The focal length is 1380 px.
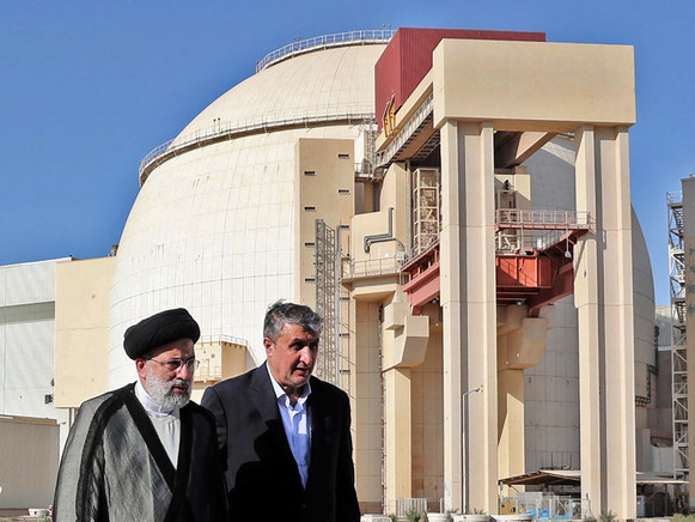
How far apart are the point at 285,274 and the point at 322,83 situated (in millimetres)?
11696

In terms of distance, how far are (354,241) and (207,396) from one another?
179ft

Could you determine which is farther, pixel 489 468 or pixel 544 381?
pixel 544 381

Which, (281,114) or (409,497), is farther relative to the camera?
(281,114)

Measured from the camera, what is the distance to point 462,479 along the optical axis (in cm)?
4908

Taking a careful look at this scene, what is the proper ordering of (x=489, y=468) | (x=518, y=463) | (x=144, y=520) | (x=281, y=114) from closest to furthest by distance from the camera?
(x=144, y=520)
(x=489, y=468)
(x=518, y=463)
(x=281, y=114)

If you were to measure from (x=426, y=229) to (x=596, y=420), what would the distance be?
13.6m

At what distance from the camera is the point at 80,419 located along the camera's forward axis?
24.0 feet

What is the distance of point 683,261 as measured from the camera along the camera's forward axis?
199 feet

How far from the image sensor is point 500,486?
6082 cm

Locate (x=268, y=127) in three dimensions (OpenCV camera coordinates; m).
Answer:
(-4.21, -7.11, 73.39)

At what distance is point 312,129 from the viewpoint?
72.6m

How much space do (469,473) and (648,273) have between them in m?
29.6

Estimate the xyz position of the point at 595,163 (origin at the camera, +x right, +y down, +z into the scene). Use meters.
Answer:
(9.37, -3.69, 52.03)

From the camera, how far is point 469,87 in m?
51.0

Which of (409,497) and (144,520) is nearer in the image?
(144,520)

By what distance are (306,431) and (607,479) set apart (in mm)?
42262

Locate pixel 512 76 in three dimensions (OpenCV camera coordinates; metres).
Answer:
(6.14, -6.88, 51.17)

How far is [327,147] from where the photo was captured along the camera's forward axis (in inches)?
2591

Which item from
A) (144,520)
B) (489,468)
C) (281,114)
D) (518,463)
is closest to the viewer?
(144,520)

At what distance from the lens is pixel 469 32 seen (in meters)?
60.5

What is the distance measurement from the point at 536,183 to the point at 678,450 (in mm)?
15363

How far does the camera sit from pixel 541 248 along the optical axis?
2167 inches
